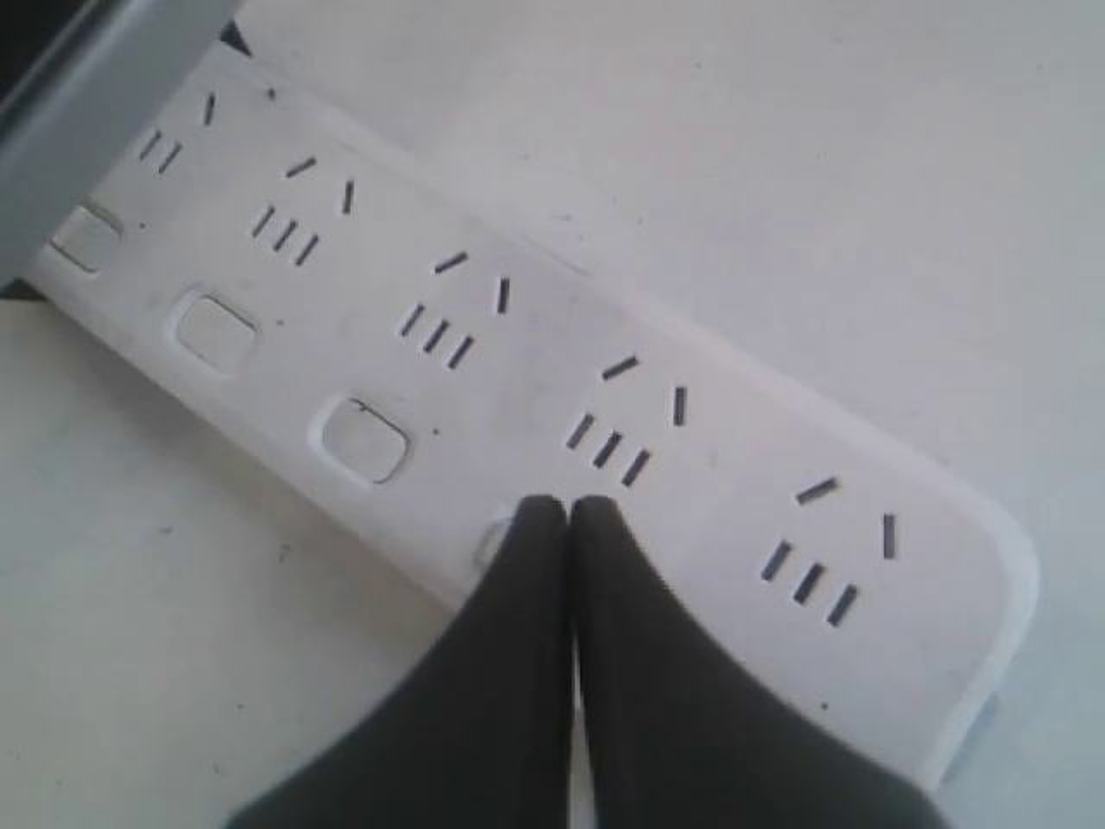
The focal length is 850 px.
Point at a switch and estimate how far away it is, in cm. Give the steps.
Location: (365, 441)
Opposite edges: (346, 465), (382, 417)
Apparent size = √((382 - 346)² + (465 - 417)²) = 60 px
Physical size ≈ 1.1 cm
Depth = focal length × physical size / apparent size = 850 × 1.1 / 60 = 15.6 cm
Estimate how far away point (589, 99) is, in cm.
20.7
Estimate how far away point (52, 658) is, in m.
0.192
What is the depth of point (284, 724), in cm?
17.8
